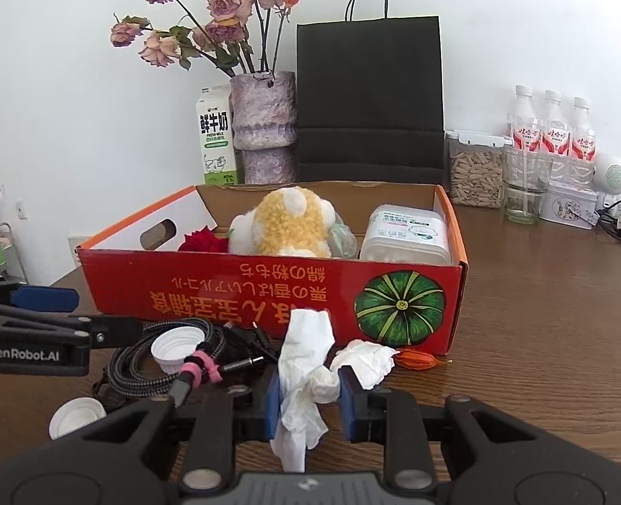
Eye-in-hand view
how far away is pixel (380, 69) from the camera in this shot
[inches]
21.3
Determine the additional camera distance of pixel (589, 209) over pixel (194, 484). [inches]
16.4
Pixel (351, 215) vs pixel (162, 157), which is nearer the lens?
pixel (351, 215)
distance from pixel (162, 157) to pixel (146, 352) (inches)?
29.5
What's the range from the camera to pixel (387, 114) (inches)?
22.2
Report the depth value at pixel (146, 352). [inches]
10.1
